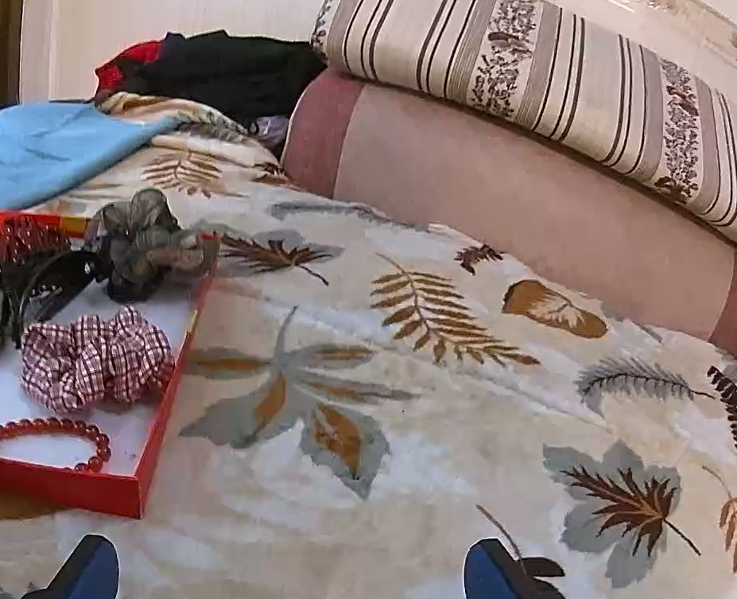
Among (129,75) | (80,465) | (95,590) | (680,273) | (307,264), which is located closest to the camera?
(95,590)

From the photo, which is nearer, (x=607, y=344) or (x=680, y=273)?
(x=607, y=344)

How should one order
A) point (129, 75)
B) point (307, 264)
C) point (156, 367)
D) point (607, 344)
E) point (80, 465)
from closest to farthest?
point (80, 465) → point (156, 367) → point (307, 264) → point (607, 344) → point (129, 75)

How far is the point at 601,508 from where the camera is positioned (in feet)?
0.950

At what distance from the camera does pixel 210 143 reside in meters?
0.681

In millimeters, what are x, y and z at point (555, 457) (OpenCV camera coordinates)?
(138, 106, 321)

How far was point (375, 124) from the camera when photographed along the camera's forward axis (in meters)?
0.680

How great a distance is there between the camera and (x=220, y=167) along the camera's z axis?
2.103ft

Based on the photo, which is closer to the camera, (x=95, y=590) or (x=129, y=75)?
(x=95, y=590)

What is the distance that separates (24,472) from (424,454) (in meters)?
0.225

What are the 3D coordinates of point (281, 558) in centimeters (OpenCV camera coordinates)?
(-3.8, 11.7, 19.6)

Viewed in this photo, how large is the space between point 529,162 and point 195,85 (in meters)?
0.565

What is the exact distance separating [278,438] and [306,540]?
0.231ft

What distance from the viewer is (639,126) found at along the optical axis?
57.7cm

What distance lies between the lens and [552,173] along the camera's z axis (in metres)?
0.646

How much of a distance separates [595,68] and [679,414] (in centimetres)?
49.0

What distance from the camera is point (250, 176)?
0.654m

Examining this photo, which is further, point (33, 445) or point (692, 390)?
point (692, 390)

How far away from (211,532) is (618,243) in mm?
654

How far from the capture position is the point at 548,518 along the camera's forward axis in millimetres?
268

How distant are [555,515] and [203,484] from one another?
0.215m

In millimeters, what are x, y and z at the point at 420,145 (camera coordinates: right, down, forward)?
(78, -220, 673)

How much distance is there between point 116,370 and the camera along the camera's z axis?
8.91 inches
